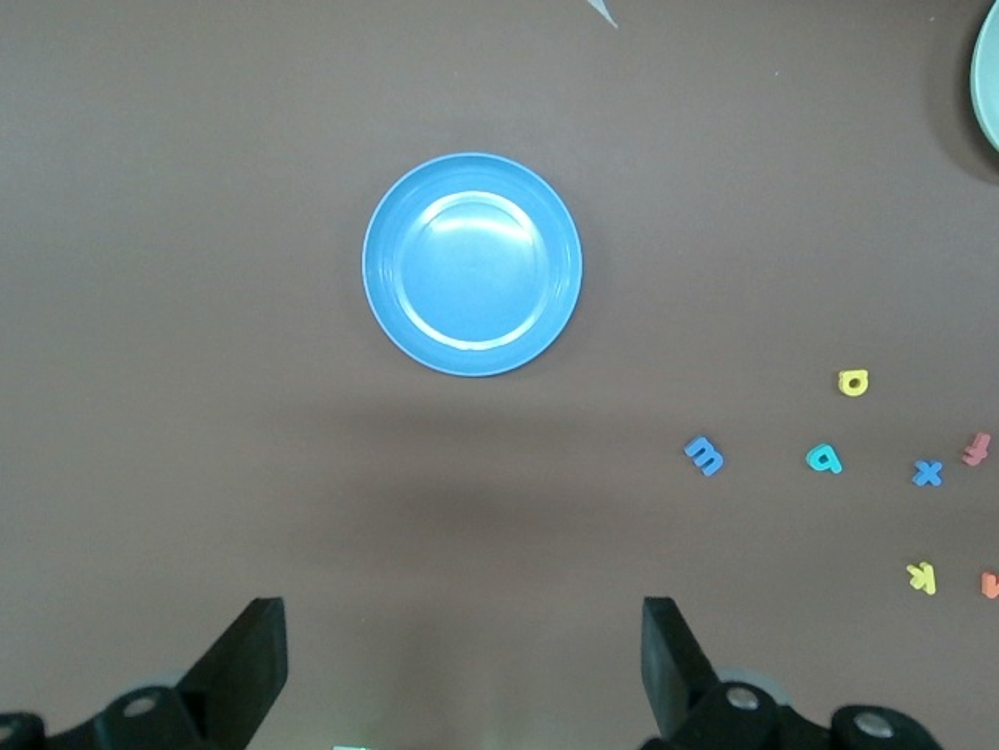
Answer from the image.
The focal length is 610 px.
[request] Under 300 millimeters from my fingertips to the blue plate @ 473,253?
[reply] no
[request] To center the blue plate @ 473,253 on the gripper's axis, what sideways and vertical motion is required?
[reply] left: 19 millimeters, then up: 145 millimeters
